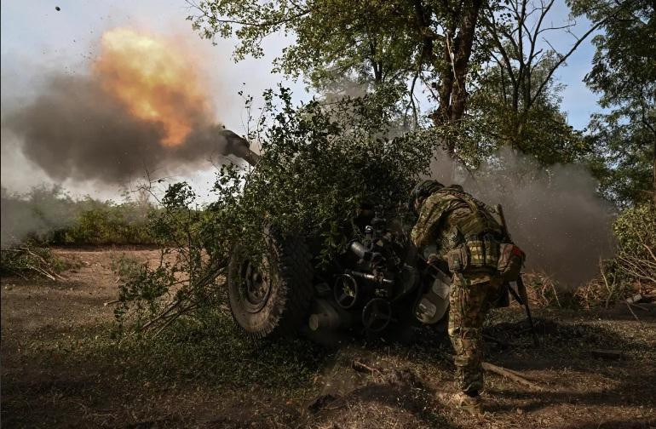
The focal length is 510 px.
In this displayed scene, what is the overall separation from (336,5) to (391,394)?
1094 cm

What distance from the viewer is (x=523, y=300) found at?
5.52 metres

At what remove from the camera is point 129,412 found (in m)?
4.36

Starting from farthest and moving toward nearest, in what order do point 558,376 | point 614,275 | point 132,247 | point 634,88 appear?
point 634,88
point 132,247
point 614,275
point 558,376

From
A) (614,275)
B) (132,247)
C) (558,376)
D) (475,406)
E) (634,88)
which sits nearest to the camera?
(475,406)

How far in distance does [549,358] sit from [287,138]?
4041 mm

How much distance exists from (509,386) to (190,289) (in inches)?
155

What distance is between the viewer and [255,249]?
221 inches

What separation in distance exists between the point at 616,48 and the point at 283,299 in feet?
54.7

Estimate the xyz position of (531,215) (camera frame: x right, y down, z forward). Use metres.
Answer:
(4.81, 0.03, 12.13)

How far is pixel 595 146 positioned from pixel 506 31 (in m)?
13.3

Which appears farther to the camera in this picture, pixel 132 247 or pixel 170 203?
pixel 132 247

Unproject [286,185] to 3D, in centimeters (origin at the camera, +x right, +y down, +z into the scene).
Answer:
(-47, -32, 579)

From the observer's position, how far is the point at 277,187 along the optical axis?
5.82m

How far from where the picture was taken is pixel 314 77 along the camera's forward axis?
58.5 feet

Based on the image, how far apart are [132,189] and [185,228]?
2.70ft

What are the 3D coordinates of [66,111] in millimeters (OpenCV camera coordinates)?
(-2595, -1020, 5098)

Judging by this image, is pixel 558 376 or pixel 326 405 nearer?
pixel 326 405

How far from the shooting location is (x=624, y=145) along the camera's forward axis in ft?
86.5

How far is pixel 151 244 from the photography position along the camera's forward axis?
57.3 ft

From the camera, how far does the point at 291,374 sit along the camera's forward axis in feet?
17.4

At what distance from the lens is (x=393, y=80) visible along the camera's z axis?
15.4 metres

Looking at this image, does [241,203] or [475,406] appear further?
[241,203]
